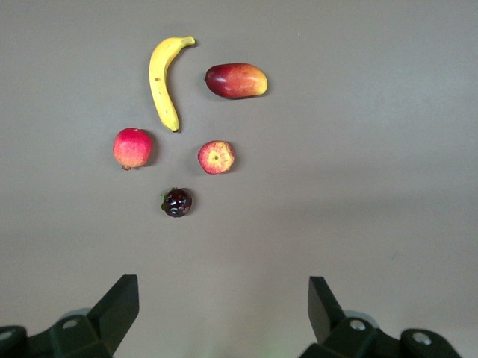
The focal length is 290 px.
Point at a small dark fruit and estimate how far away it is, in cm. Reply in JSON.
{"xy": [176, 201], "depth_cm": 59.8}
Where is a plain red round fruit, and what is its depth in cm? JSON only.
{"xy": [133, 145], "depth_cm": 56.4}
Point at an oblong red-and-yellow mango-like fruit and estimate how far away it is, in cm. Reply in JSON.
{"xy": [229, 80], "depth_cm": 55.3}
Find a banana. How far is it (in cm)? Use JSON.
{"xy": [168, 48], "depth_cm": 57.0}
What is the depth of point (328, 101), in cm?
60.7
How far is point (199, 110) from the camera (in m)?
0.614
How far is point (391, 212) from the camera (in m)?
0.641
